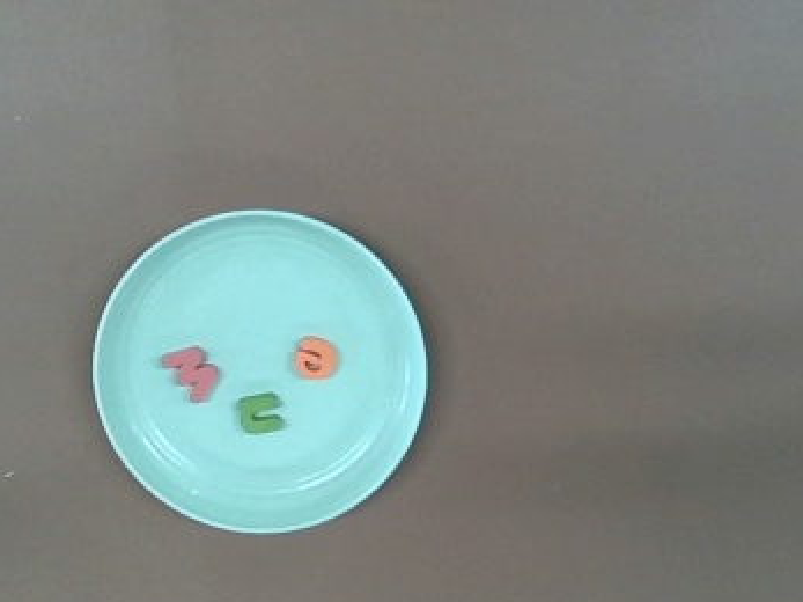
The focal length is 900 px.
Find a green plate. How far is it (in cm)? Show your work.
Position in the image: (260, 371)
Opposite edges: (102, 425), (418, 319)
Size in pixels = √((418 − 102)² + (425 − 319)²) = 333 px
Real size ≈ 20.0 cm
Distance = focal length × real size / size in pixels = 900 × 20.0 / 333 = 54.1 cm
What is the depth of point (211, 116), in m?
0.53
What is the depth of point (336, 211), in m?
0.54
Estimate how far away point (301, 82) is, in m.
0.52
